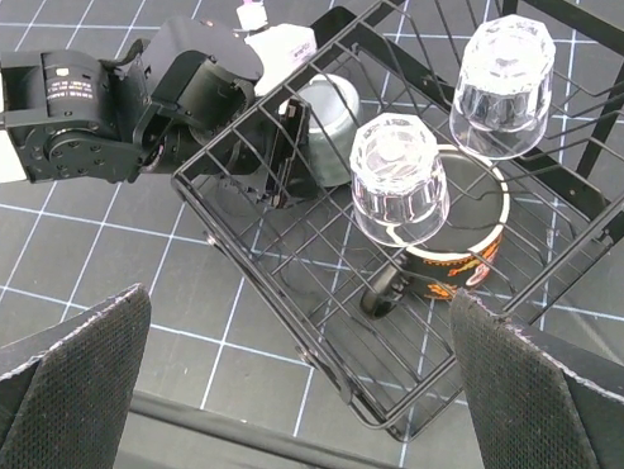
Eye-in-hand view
Distance from the fingertips to the dish rack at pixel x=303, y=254: 16.0 inches.
